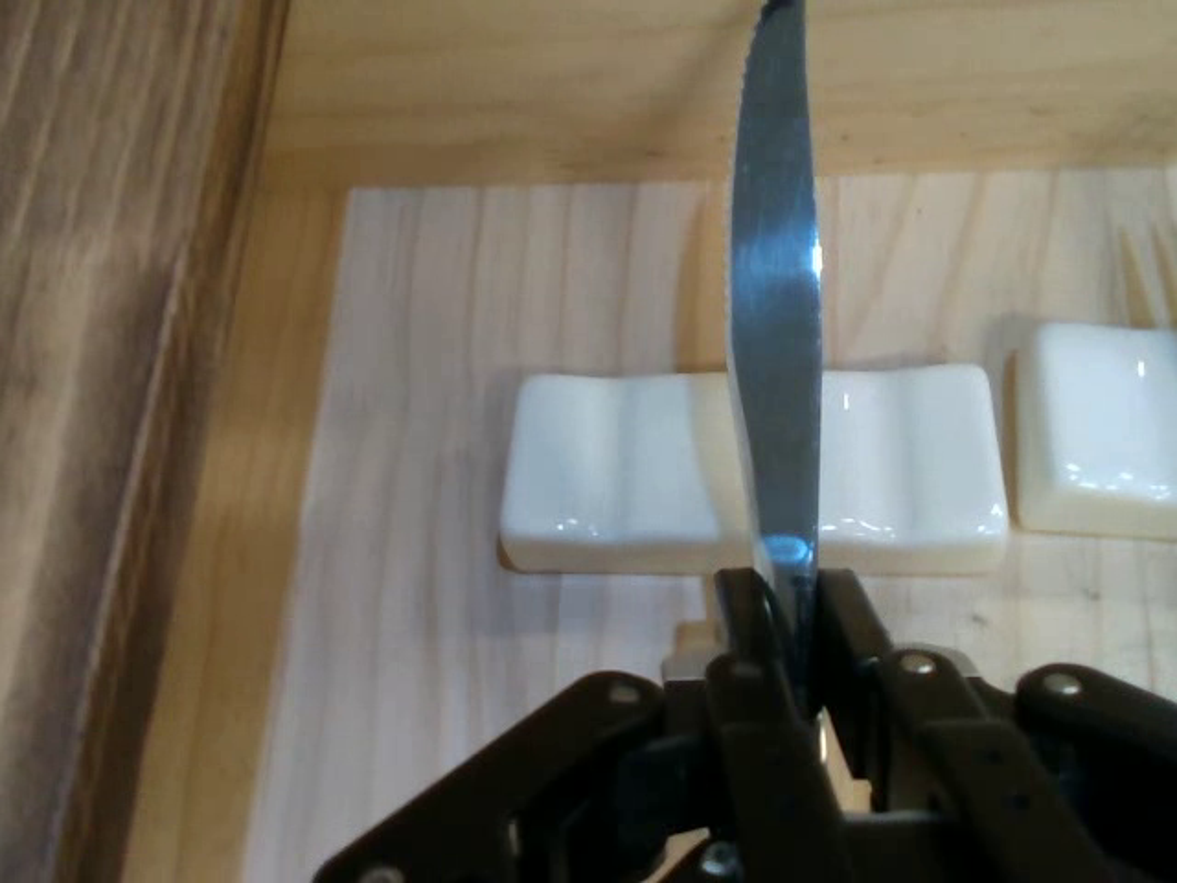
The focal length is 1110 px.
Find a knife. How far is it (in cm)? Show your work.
Position in the image: (777, 297)
Endpoints: (731, 352), (821, 352)
Apparent size = 821 - 731 = 90 px
Real size: about 1.4 cm
Distance = focal length * real size / apparent size = 1110 * 1.4 / 90 = 17.3 cm
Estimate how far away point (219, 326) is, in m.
0.170
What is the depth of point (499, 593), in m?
0.256
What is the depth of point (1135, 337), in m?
0.239
